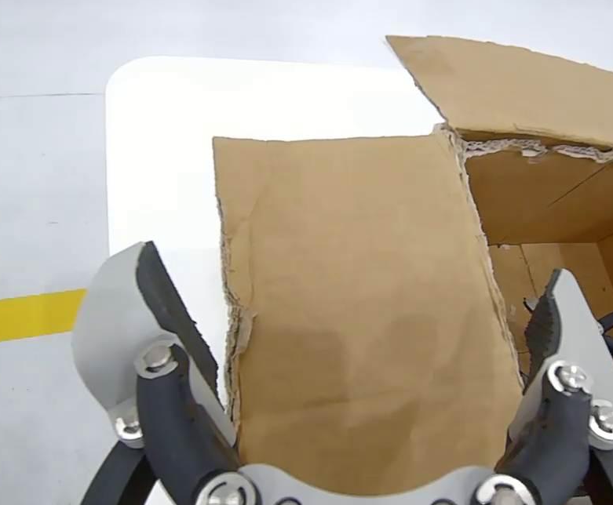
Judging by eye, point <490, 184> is 24cm from the camera.
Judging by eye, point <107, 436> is 82cm from the camera.
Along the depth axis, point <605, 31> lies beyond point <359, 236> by 174cm.
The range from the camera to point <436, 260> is 15cm.
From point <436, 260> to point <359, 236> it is 3cm.
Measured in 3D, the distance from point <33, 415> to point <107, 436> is 15cm.
